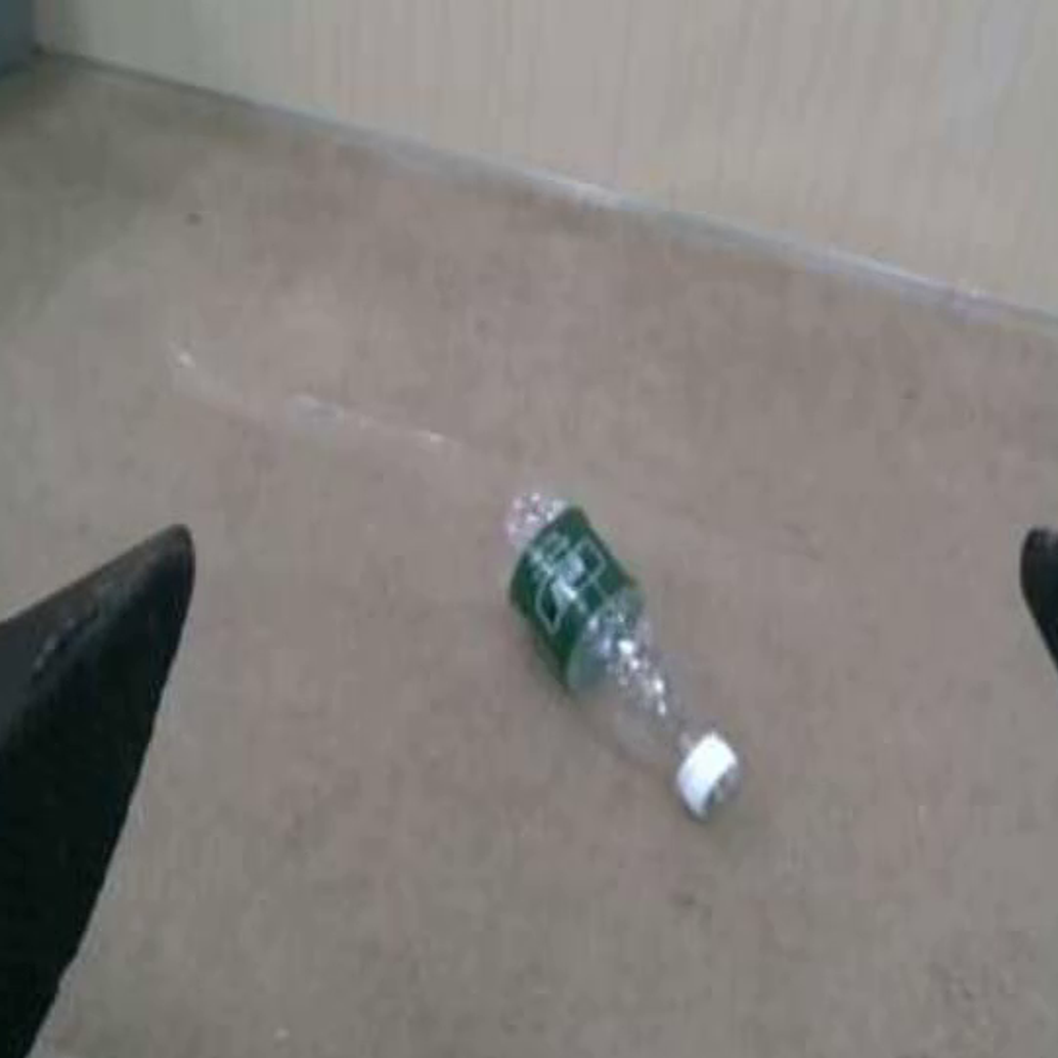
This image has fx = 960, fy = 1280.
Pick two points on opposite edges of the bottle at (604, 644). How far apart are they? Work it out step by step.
Actual size ≈ 23.2 cm
Opposite edges: (516, 497), (708, 816)
Apparent size = √((708 − 516)² + (816 − 497)²) = 372 px
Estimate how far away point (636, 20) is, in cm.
98.1
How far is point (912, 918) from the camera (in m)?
0.47
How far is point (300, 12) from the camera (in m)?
1.05
